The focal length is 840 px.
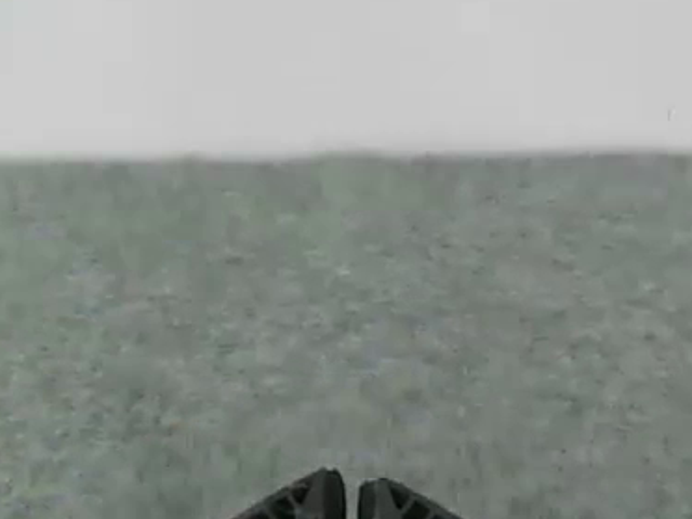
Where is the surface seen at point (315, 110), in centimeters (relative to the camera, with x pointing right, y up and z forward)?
(-1.8, 8.9, 51.5)

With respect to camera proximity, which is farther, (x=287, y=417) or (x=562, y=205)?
(x=562, y=205)

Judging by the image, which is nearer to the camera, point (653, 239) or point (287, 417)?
point (287, 417)

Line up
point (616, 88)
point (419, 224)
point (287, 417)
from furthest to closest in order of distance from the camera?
point (616, 88) → point (419, 224) → point (287, 417)

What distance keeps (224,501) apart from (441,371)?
11.9cm

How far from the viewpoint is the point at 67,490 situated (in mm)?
333

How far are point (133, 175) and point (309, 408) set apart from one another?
20.2 cm

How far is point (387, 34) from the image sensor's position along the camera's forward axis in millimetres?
492

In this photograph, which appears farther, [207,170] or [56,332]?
[207,170]

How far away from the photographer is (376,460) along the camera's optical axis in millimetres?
349

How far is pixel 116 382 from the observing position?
0.38 meters

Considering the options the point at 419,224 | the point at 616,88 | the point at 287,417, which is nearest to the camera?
the point at 287,417

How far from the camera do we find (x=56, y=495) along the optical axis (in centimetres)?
33.1

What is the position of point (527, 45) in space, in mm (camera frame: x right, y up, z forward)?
(108, 127, 506)

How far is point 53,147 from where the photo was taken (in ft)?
1.67

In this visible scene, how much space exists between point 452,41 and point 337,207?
118 millimetres

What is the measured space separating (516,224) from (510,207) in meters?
0.02

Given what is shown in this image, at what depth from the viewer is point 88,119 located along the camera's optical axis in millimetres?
502

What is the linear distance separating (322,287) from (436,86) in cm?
15.9

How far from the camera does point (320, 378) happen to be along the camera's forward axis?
384 mm

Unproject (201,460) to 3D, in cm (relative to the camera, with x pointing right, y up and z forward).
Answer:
(-5.9, -8.3, 34.6)

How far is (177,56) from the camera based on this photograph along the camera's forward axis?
1.592ft

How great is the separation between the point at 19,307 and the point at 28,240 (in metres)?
0.05
